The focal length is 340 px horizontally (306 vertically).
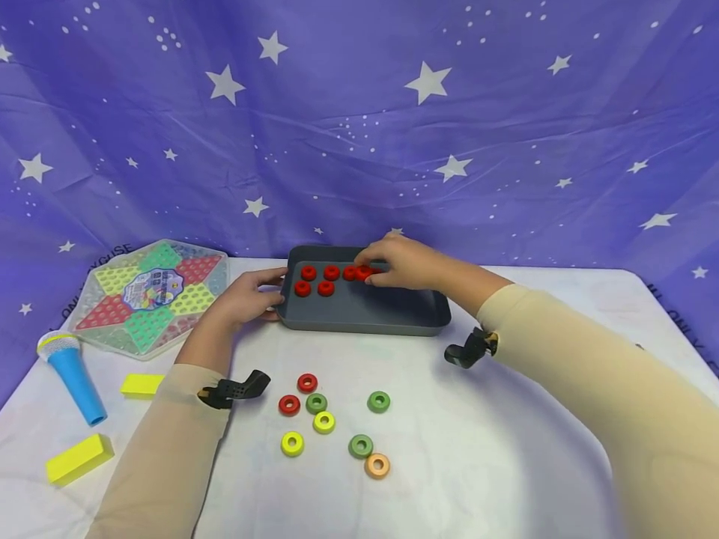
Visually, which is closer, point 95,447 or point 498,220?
point 95,447

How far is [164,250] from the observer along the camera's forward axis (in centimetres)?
64.4

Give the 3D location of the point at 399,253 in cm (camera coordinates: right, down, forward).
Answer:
(5.4, -2.5, 48.4)

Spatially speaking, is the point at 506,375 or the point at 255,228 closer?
the point at 506,375

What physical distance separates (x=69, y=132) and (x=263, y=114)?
307mm

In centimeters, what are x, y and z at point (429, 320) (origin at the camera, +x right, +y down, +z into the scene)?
(11.1, 9.2, 57.2)

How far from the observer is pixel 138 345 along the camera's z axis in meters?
0.496

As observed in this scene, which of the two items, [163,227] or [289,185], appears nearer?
[289,185]

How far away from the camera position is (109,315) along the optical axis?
52.5 cm

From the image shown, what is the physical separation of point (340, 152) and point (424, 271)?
0.205 metres

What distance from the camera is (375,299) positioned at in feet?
1.948

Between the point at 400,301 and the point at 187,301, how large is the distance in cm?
36.1

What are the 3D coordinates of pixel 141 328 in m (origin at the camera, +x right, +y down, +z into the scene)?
(-0.351, 0.106, 0.514)

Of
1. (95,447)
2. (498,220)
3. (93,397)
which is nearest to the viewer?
(95,447)

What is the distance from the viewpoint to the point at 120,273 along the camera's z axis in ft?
1.924

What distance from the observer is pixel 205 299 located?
0.558 metres

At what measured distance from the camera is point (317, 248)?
25.55 inches

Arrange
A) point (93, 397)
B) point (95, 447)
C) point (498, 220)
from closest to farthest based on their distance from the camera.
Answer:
1. point (95, 447)
2. point (93, 397)
3. point (498, 220)

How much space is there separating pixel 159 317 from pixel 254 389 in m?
0.247

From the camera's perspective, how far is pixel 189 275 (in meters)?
0.595

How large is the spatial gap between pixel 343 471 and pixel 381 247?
0.322 meters

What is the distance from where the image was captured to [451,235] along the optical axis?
0.607m

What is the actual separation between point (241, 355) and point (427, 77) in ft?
1.562
